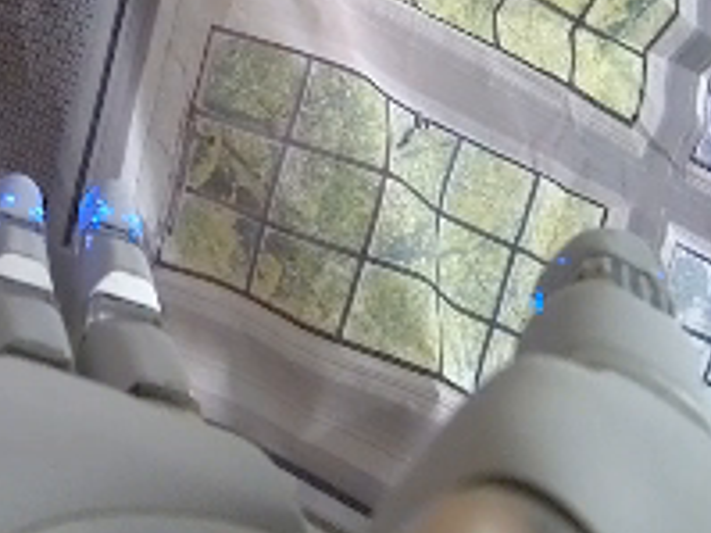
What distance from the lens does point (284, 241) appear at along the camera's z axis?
21.76 inches

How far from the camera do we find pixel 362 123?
55.3 centimetres

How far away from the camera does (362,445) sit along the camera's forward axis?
0.574 m

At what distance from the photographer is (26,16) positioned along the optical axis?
19.82 inches

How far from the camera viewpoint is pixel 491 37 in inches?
24.28

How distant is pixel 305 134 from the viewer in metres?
0.542

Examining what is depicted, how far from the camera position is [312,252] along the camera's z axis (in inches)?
21.75

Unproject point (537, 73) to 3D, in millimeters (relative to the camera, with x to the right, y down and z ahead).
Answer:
(124, -134, 640)

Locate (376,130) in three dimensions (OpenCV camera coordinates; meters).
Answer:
(0.010, -0.086, 0.559)

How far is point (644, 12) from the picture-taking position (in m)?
0.686

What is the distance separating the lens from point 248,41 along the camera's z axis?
0.531 m

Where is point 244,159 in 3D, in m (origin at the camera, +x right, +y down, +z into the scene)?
(-0.077, -0.068, 0.544)
